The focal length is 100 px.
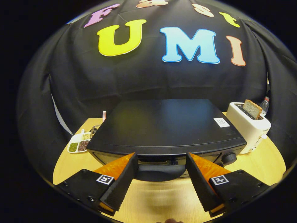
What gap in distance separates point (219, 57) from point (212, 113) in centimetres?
51.0

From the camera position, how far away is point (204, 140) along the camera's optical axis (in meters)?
0.140

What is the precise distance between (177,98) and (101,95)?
0.468 meters

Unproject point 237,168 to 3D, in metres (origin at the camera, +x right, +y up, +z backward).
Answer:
(0.298, -0.236, -0.175)

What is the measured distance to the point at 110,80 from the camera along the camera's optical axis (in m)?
0.529

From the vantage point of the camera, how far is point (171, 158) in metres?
0.129

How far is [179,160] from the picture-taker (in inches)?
5.13

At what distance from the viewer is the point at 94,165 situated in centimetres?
29.1

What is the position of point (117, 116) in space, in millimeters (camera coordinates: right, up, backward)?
(-76, -15, -239)

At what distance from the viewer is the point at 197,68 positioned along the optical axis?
18.29 inches

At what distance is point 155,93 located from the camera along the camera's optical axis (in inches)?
21.94

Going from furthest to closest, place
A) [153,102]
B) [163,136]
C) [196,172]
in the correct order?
[153,102], [163,136], [196,172]

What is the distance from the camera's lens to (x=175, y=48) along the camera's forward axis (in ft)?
1.390

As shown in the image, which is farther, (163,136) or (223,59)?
(223,59)

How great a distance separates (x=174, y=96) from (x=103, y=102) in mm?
444

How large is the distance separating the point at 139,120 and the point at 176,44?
508 mm

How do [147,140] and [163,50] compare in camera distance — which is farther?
[163,50]
